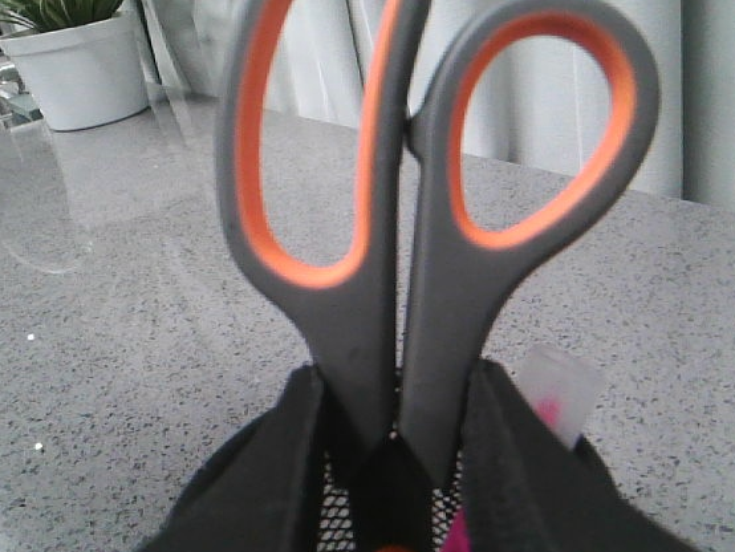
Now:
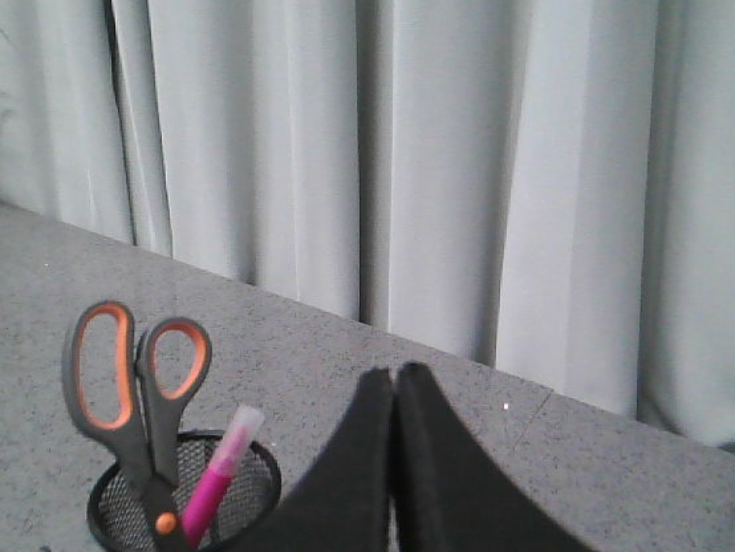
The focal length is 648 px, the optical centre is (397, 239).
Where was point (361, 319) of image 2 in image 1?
[685, 196]
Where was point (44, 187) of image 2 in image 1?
[278, 81]
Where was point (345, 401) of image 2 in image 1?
[685, 319]
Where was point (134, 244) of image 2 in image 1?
hidden
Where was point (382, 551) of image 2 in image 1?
on the gripper
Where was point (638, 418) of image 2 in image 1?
out of view
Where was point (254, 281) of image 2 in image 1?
[516, 163]
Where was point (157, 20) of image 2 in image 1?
out of view
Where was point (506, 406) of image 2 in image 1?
out of view
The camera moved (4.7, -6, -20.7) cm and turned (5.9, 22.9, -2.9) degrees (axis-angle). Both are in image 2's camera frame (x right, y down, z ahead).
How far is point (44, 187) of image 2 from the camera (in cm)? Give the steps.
Match in image 1: (278, 81)
Lens distortion: small
Without the rotation = (278, 81) rotated by (-5.9, -22.9, 2.9) degrees = (-14, 116)
Shift in y = 116 − 187 = -71 px
Pixels from centre = 116 − 239 = -123 px
Depth = (focal length × move down − pixels from centre × move ahead) ÷ shift = (648 × (-6) − (-123) × (-20.7)) ÷ (-71) = (-3888 − 2546.1) ÷ (-71) = -6434.1 ÷ (-71) = 90.6 cm
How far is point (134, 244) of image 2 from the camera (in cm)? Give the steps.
Match in image 1: hidden, so can't triangulate
Depth by eye ≈ 84.2 cm
